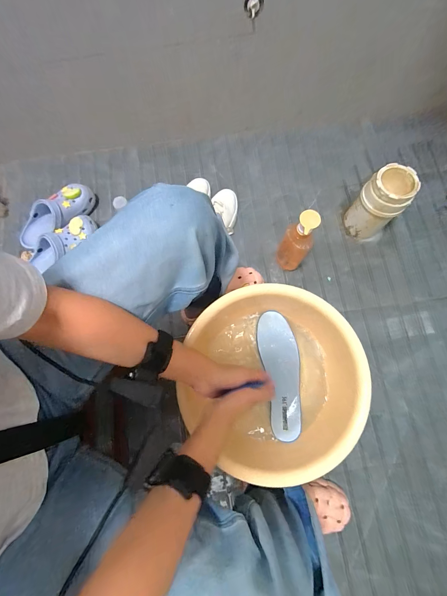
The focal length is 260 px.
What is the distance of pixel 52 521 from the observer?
307mm

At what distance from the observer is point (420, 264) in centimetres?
74.4

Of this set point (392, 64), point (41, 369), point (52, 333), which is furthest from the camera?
point (392, 64)

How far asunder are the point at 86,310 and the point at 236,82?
2.576 feet

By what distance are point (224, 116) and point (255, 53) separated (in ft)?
0.59

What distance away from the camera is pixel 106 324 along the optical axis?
1.014ft

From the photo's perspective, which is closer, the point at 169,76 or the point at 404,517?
the point at 404,517

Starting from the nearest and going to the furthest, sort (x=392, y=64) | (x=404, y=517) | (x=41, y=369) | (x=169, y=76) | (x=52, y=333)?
(x=52, y=333) → (x=41, y=369) → (x=404, y=517) → (x=169, y=76) → (x=392, y=64)

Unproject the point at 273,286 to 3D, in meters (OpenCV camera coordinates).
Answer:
(0.090, -0.021, 0.460)

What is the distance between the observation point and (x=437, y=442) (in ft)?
2.12

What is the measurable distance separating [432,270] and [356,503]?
64.4cm

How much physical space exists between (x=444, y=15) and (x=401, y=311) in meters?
0.76

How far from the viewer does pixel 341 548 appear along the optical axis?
585 mm

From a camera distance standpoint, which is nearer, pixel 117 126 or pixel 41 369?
pixel 41 369

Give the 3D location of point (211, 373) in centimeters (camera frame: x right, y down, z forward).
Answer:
(-1.7, 11.1, 38.1)

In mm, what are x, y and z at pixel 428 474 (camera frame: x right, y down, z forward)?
(495, 427, 626)

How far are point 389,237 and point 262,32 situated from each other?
2.036ft

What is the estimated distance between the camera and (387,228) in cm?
75.7

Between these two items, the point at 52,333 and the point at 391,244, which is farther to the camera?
the point at 391,244

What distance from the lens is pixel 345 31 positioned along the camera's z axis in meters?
0.68

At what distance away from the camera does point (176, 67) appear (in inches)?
25.79

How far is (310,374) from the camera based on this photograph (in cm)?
51.2

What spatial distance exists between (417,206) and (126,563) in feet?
3.23
